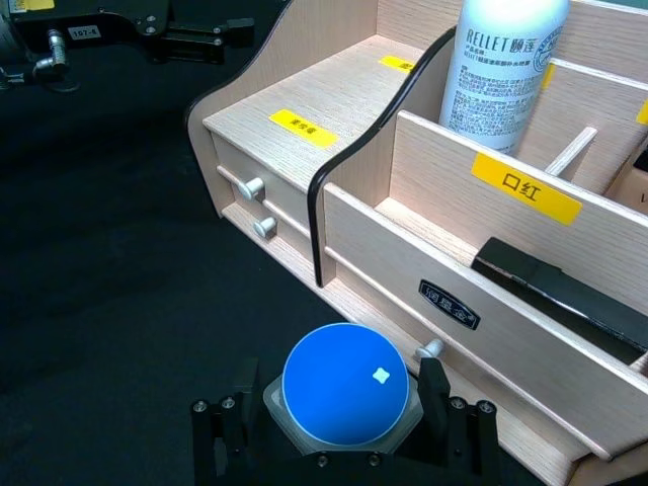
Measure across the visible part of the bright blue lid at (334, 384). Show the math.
Actual size ≈ 5.3 cm
Endpoints: (282, 384), (408, 384)
Apparent size = 408 - 282 = 126 px
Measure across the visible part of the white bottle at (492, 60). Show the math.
Actual size ≈ 4.1 cm
Endpoints: (455, 48), (542, 78)
Apparent size = sqrt((542 - 455)^2 + (78 - 48)^2) = 92 px
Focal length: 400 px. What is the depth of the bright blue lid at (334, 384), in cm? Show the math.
Depth = focal length * actual size / apparent size = 400 * 5.3 / 126 = 16.8 cm
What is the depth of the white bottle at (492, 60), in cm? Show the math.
Depth = focal length * actual size / apparent size = 400 * 4.1 / 92 = 17.8 cm
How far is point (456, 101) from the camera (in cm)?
19.7
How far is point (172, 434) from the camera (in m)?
0.211
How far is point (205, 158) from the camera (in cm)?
27.2
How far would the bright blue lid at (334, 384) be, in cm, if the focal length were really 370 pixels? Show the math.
Depth = focal length * actual size / apparent size = 370 * 5.3 / 126 = 15.6 cm
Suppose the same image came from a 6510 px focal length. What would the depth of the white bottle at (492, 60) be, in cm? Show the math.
Depth = focal length * actual size / apparent size = 6510 * 4.1 / 92 = 290.1 cm
